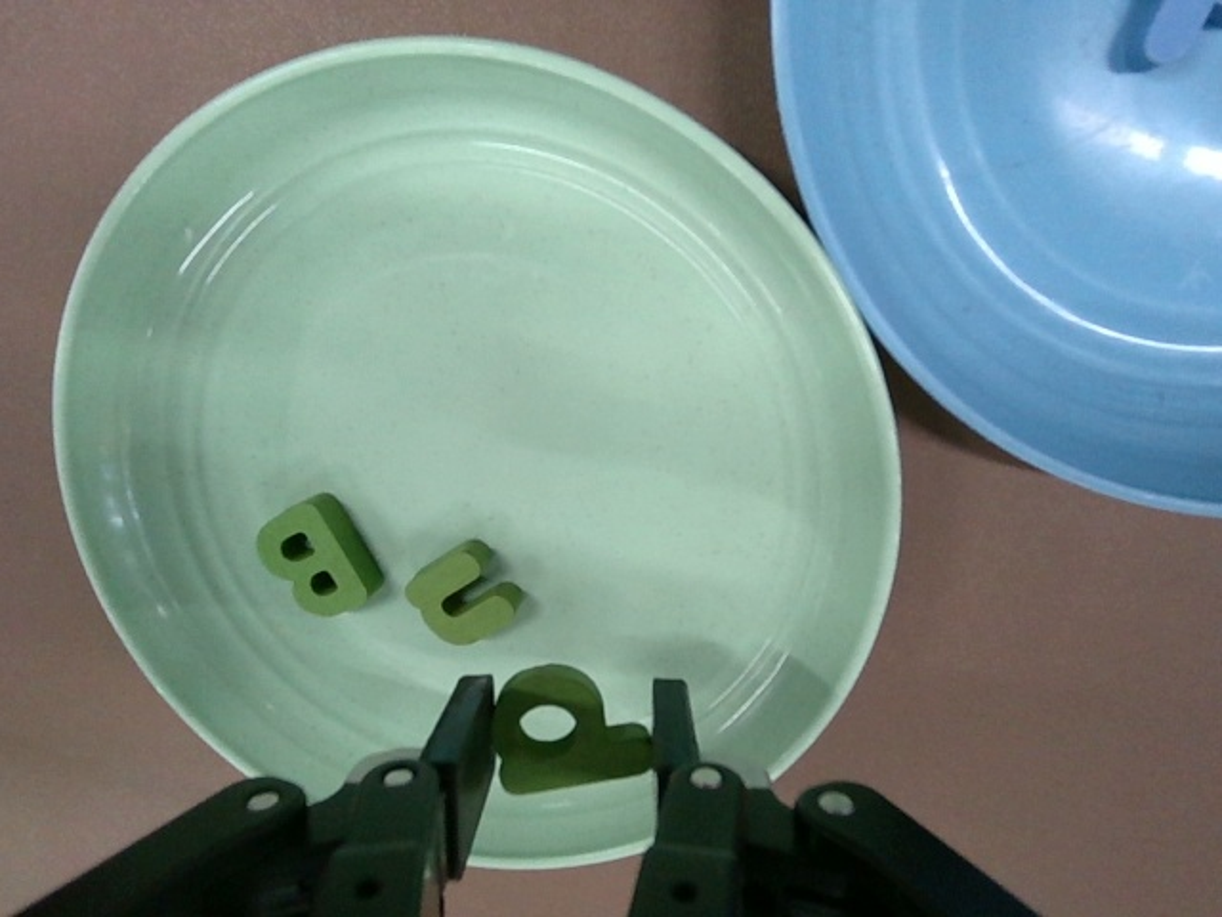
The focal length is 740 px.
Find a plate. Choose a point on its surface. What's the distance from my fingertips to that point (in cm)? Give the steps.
Where the fingertips would meet: pixel (570, 746), depth ~ 16.4 cm
Plate: pixel (535, 287), depth ~ 17.3 cm
Forward = object depth - fingertip depth = 17.3 - 16.4 = 0.9 cm
Right of the fingertips ~ -0.9 cm
Down from the fingertips ~ -10.4 cm
Distance = sqrt(forward**2 + right**2 + down**2) = sqrt(0.9**2 + (-0.9)**2 + (-10.4)**2) = 10.5 cm
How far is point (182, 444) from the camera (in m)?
0.194
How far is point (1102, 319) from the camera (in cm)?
15.6
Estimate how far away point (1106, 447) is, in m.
0.150
